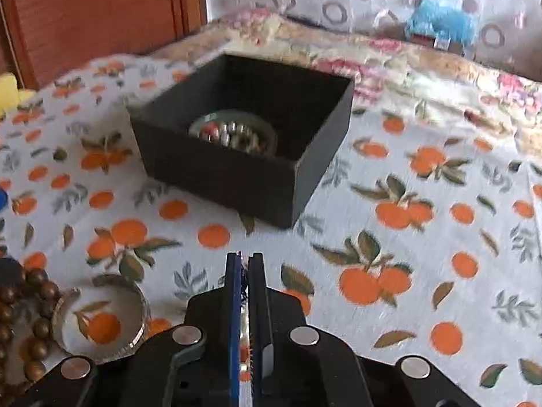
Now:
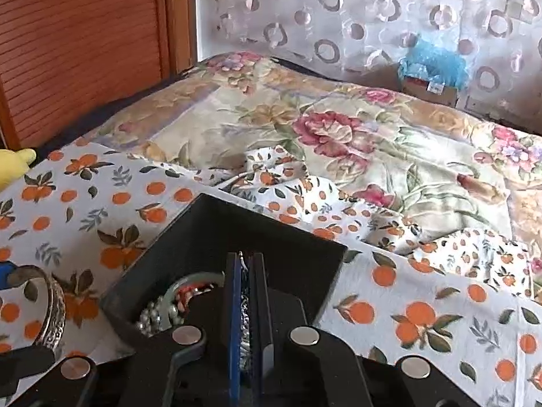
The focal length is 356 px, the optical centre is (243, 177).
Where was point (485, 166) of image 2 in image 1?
[491, 107]
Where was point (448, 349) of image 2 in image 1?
[463, 183]
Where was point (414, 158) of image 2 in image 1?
[422, 97]
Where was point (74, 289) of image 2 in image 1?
[103, 147]
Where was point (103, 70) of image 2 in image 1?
[119, 26]
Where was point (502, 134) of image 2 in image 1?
[507, 80]
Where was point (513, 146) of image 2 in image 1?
[518, 91]
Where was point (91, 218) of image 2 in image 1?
[119, 100]
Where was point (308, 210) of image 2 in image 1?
hidden
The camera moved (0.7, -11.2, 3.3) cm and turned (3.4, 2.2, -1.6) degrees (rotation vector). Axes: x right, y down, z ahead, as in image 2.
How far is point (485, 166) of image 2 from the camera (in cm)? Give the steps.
In image 1: (491, 107)
Lens distortion: too large to triangulate
Depth by eye ≈ 91.0 cm
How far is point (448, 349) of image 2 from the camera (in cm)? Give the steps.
In image 1: (463, 183)
Lens distortion: too large to triangulate
Depth by eye ≈ 22.5 cm
